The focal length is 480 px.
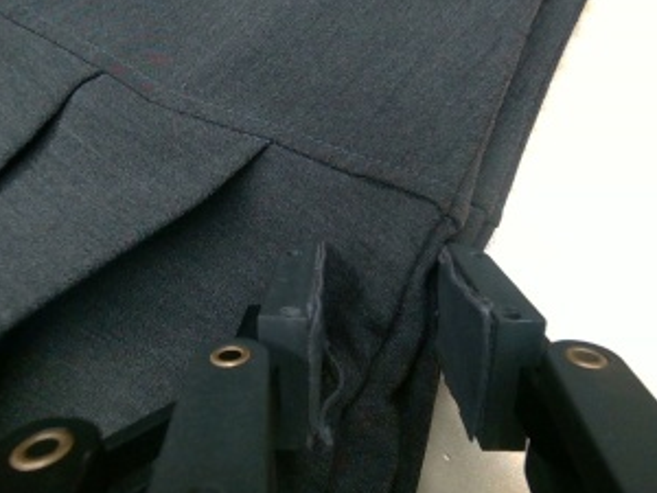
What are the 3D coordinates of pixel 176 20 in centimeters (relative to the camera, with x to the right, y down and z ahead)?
(-6.1, -9.1, 19.2)

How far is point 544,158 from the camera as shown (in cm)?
13.7

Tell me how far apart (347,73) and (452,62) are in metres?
0.035

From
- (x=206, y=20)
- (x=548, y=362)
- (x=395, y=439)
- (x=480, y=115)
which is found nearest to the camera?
(x=548, y=362)

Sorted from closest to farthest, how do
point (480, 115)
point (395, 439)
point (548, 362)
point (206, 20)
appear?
point (548, 362)
point (395, 439)
point (480, 115)
point (206, 20)

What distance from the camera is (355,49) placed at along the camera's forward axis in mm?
166

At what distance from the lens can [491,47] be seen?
0.497ft

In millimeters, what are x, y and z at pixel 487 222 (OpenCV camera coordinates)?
(42, -6, 126)

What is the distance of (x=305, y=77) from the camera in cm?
16.4

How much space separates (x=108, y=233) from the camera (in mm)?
140

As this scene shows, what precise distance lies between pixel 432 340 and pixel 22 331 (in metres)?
0.111

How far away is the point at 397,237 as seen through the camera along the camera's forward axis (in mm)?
120

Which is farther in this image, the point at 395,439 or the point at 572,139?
the point at 572,139

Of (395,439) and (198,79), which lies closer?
(395,439)

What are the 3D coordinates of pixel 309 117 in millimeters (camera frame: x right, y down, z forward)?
(-6, -42, 155)

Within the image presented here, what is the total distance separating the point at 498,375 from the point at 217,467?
0.146 feet

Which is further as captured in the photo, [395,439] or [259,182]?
[259,182]

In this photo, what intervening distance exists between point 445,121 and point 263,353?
0.318ft

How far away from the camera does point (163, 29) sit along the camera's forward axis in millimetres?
188

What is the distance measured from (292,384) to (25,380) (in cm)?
9.0

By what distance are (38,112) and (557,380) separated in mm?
191

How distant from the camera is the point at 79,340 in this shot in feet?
0.419

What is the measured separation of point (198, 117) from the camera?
164 mm
